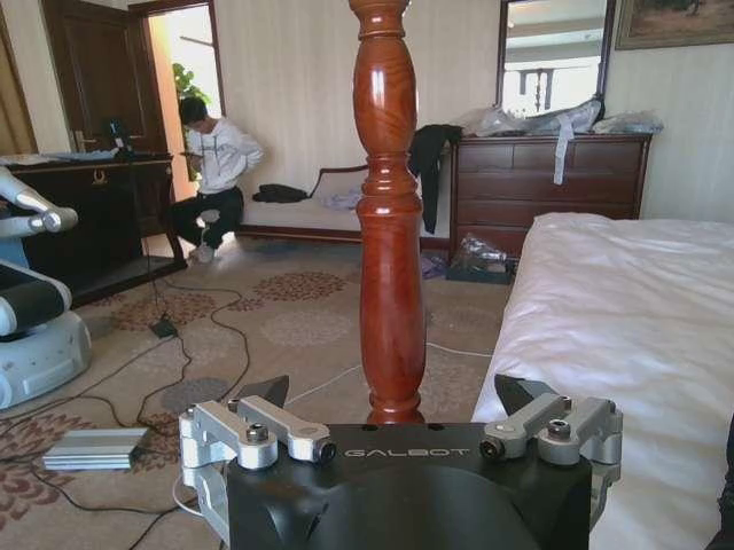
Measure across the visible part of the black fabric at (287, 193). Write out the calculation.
Physical span ~ 41.2 cm
Opposite edges: (260, 192), (308, 195)
Apparent span = sqrt((308 - 260)**2 + (195 - 192)**2) = 48 px
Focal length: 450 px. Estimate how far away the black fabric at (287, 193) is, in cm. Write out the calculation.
Depth = focal length * physical span / apparent span = 450 * 41.2 / 48 = 386.2 cm
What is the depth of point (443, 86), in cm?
337.8
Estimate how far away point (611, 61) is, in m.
2.97
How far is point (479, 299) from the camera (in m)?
2.61
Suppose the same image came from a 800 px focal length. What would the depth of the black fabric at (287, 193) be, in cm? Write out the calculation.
Depth = focal length * physical span / apparent span = 800 * 41.2 / 48 = 686.7 cm
